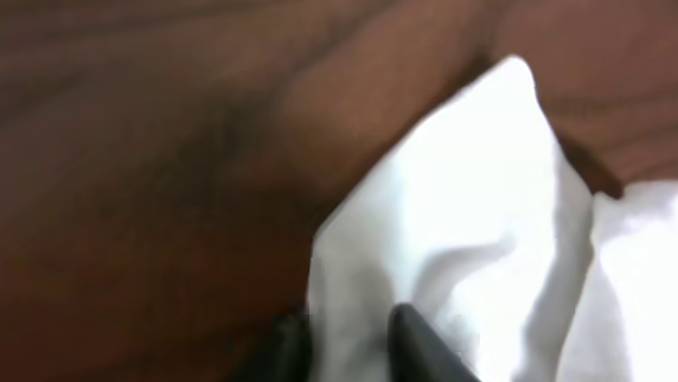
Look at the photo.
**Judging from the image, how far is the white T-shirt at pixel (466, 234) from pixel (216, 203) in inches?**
2.7 inches.

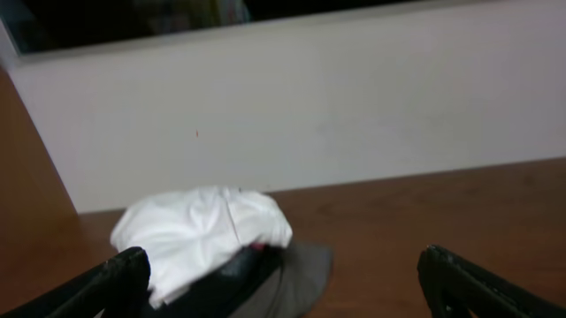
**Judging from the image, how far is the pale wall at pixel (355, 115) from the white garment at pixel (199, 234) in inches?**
17.0 inches.

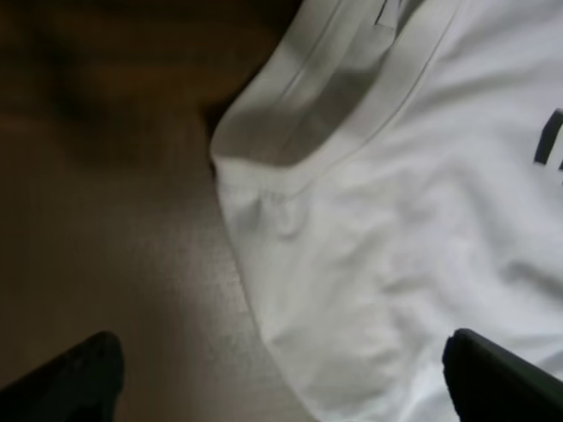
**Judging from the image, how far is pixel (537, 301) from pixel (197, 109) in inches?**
8.3 inches.

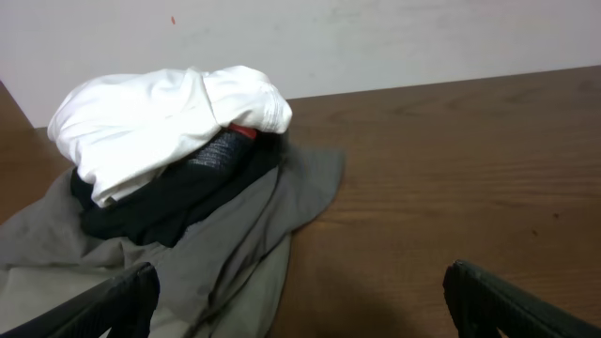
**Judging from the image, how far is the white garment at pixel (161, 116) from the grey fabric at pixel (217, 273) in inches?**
5.4 inches.

